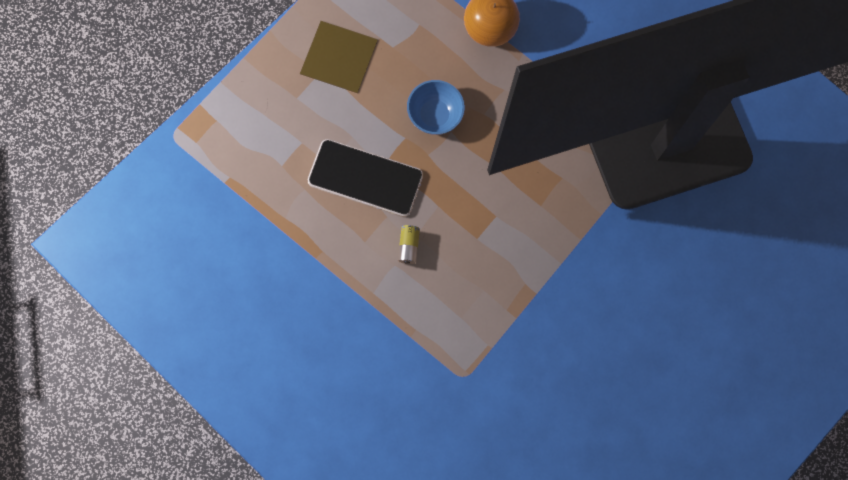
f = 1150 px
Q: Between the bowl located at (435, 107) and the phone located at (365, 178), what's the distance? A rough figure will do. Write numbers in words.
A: fifteen centimetres
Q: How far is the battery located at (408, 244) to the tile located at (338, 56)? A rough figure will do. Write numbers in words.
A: thirty-one centimetres
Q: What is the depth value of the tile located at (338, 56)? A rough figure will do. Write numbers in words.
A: one hundred sixty-nine centimetres
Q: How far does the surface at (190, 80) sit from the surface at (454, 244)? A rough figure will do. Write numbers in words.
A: one hundred one centimetres
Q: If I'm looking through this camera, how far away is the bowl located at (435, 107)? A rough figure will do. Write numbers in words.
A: one hundred sixty-seven centimetres
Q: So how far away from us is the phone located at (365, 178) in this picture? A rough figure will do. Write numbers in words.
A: one hundred sixty-four centimetres
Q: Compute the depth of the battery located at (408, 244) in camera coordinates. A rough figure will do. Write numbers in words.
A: one hundred sixty centimetres
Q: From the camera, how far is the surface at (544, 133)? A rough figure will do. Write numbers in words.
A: one hundred forty-four centimetres
